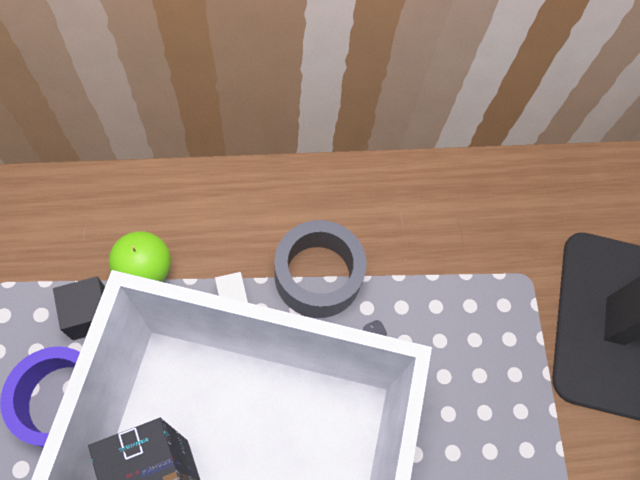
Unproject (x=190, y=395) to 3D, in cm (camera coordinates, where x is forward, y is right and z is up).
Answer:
(71.7, -14.4, -17.3)

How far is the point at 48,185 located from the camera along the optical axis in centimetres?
81.0

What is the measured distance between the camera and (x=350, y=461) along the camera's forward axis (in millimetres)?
701

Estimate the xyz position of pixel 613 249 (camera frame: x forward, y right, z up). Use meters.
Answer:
(0.816, 0.371, -0.012)

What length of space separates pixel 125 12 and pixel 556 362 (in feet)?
2.221

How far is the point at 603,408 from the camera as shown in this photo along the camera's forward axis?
0.737 m

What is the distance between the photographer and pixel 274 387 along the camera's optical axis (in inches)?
28.58

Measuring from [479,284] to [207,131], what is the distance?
1.741ft

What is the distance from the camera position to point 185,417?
2.320 ft

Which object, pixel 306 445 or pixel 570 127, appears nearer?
pixel 306 445

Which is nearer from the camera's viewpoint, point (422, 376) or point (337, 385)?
point (422, 376)

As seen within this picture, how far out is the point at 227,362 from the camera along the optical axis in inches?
28.88

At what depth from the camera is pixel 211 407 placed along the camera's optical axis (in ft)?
2.339

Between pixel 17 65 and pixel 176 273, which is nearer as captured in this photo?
pixel 176 273

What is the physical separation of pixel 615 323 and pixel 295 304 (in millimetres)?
372

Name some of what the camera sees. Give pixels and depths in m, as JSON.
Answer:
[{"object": "cube", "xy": [78, 306], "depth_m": 0.701}]

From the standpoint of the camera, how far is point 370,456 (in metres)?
0.704

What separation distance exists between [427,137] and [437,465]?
0.620 meters
